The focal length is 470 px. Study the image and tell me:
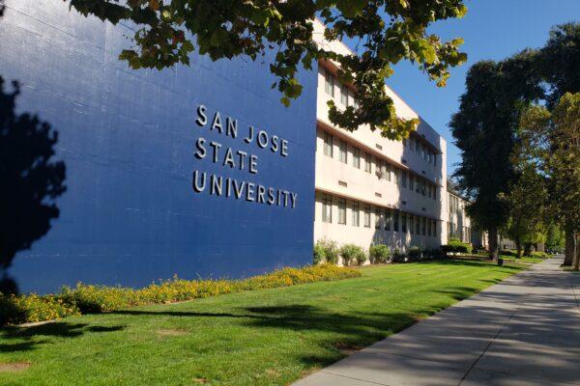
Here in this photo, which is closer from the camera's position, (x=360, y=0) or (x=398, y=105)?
(x=360, y=0)

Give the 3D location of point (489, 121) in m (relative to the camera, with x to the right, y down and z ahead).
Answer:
(19.01, -6.86, 44.88)

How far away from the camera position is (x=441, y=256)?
1949 inches

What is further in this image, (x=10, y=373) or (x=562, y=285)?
(x=562, y=285)

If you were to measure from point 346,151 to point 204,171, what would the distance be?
49.4 ft

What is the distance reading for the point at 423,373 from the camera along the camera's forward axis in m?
5.82

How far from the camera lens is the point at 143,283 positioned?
12297 mm

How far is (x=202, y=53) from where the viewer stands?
626cm

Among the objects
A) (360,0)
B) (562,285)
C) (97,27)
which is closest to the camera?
(360,0)

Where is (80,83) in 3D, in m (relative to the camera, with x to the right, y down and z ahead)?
(-4.84, -2.54, 10.89)

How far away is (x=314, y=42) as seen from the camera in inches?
309

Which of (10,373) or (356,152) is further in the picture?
(356,152)

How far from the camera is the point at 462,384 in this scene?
5.45 meters

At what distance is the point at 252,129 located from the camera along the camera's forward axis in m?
16.7

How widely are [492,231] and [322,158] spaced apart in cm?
2914

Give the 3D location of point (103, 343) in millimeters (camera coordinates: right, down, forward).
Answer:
(-2686, 2169, 6801)

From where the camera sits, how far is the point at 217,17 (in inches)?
224

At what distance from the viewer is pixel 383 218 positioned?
34656mm

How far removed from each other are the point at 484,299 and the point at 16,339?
39.5ft

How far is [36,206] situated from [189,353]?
18.2 ft

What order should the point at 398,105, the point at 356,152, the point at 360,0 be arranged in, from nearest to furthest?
the point at 360,0
the point at 356,152
the point at 398,105

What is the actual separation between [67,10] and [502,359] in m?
11.0

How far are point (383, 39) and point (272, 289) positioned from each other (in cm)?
914
